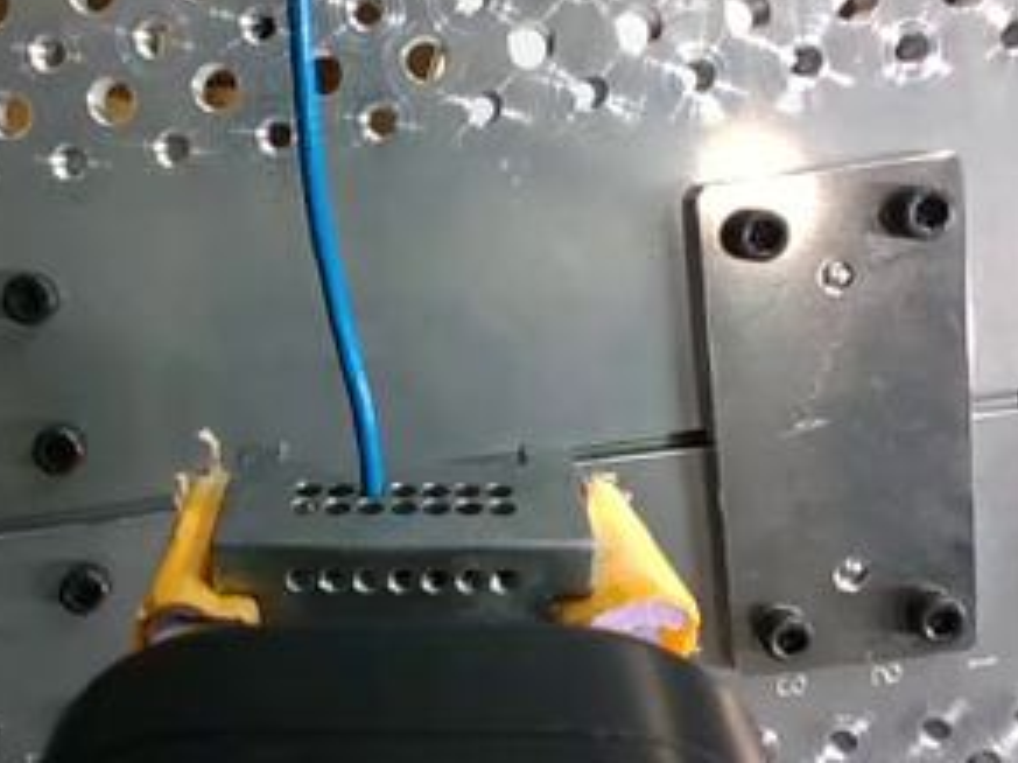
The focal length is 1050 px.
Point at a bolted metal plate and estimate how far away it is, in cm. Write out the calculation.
Location: (827, 411)
Endpoints: (827, 169), (844, 662)
Size in the image = sqrt((844 - 827)^2 + (662 - 169)^2) = 493 px
Actual size ≈ 10.0 cm
Distance = focal length * actual size / size in the image = 1050 * 10.0 / 493 = 21.3 cm
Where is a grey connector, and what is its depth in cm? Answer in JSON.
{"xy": [404, 533], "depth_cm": 11.1}
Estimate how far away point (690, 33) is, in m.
0.198
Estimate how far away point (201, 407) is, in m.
0.212
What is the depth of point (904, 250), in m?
0.201
